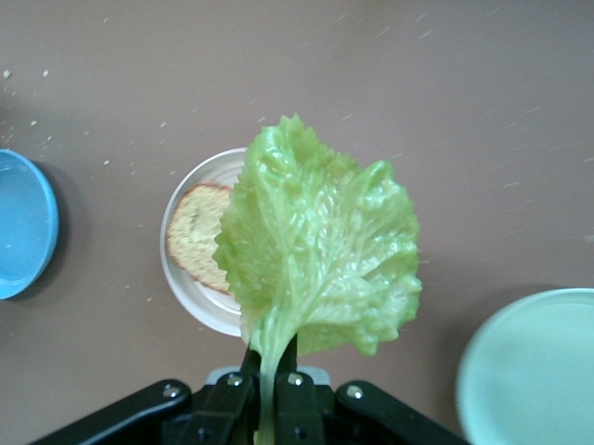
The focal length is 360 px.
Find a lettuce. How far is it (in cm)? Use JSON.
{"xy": [316, 252], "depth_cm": 14.3}
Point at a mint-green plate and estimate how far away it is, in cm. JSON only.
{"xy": [526, 366], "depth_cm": 32.1}
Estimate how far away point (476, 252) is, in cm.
34.0
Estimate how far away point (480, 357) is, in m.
0.323
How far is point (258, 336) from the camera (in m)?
0.142
